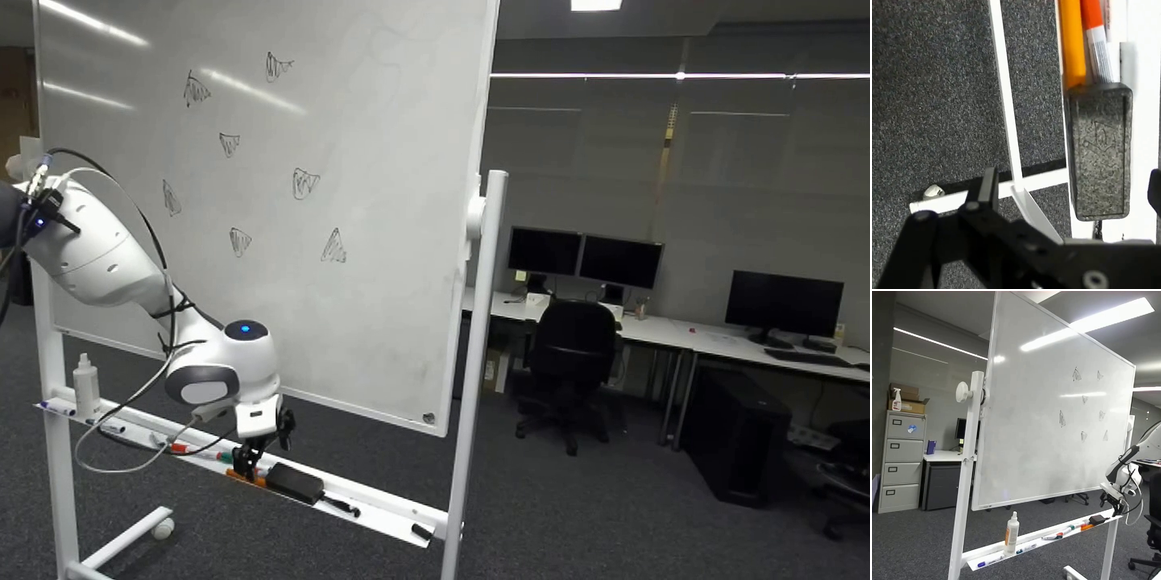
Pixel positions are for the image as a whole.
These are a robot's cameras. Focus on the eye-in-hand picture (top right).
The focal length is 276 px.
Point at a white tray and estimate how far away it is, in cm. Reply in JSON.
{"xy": [1144, 140], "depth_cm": 27.4}
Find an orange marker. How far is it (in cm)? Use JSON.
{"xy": [1072, 39], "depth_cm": 23.6}
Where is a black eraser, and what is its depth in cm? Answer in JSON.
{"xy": [1101, 154], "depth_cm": 23.7}
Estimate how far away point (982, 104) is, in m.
1.017
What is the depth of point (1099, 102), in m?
0.221
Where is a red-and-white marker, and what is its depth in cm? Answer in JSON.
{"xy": [1099, 47], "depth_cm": 24.9}
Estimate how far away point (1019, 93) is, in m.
1.043
